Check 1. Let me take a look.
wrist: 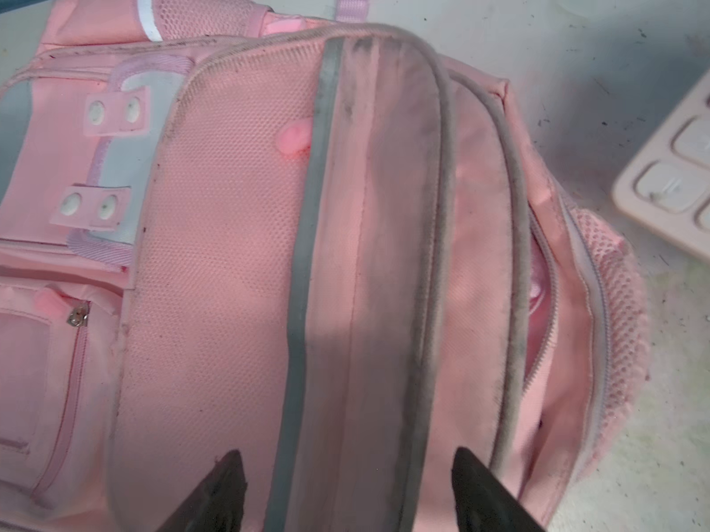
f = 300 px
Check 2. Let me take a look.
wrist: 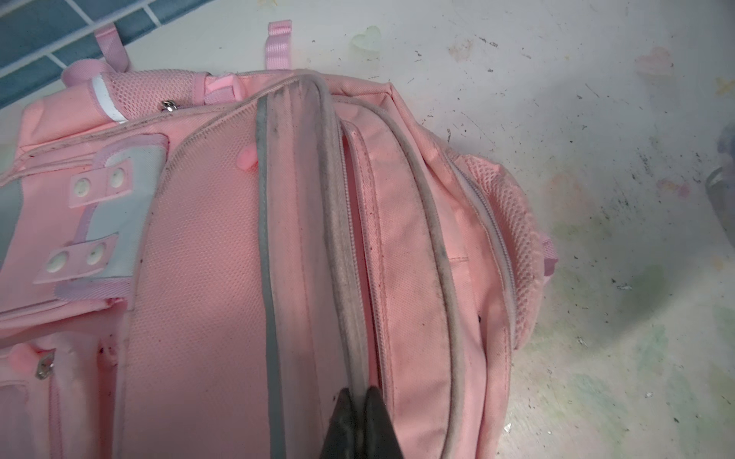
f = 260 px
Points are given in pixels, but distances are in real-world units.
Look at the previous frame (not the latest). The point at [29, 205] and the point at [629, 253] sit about 371 millimetres from each other.
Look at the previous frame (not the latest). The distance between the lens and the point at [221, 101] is 149 millimetres.
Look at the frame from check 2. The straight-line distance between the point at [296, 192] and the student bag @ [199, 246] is 69 millimetres.
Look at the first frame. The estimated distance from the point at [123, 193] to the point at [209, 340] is 129 millimetres.
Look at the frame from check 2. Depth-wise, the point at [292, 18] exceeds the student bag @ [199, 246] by 149 millimetres.
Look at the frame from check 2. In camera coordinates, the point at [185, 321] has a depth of 145 millimetres.
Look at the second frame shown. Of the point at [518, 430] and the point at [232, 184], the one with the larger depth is the point at [518, 430].
